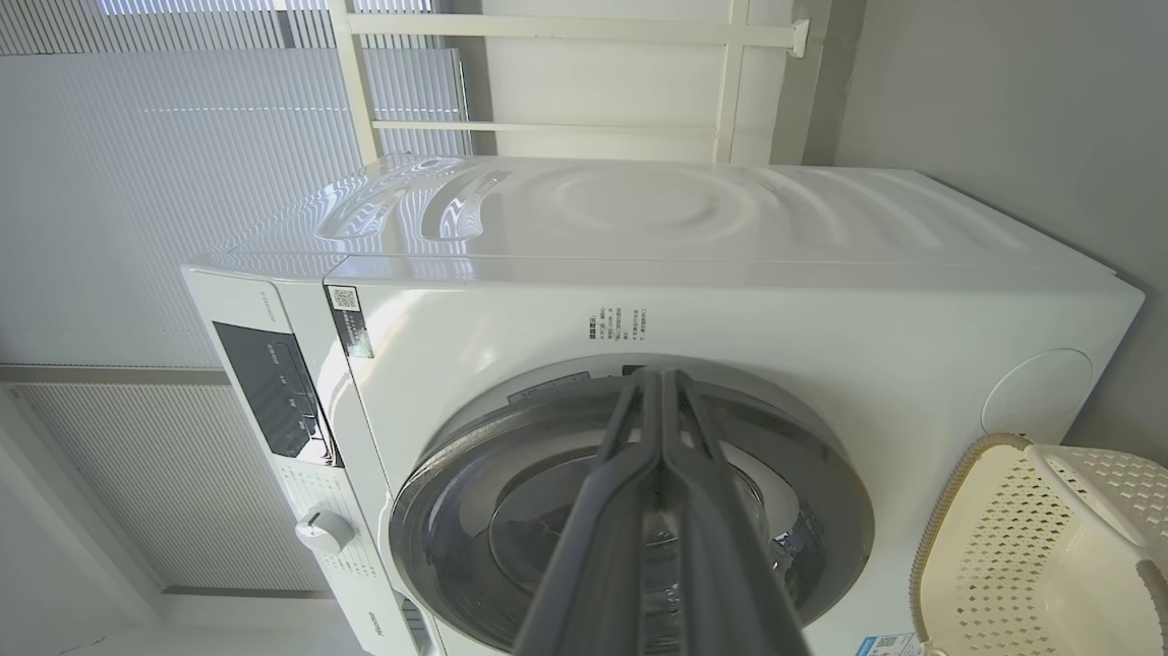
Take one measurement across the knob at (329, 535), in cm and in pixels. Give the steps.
Real span ≈ 5.0 cm
Endpoints: (305, 514), (344, 547)
Span in the image = sqrt((344 - 305)^2 + (547 - 514)^2) = 51 px
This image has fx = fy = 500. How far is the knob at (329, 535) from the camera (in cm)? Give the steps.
Depth = focal length * real span / span in the image = 500 * 5.0 / 51 = 49.0 cm
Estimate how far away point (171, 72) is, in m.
1.106
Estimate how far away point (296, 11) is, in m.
1.062
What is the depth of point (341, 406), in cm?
42.3
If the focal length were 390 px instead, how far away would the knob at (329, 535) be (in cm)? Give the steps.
Depth = focal length * real span / span in the image = 390 * 5.0 / 51 = 38.2 cm
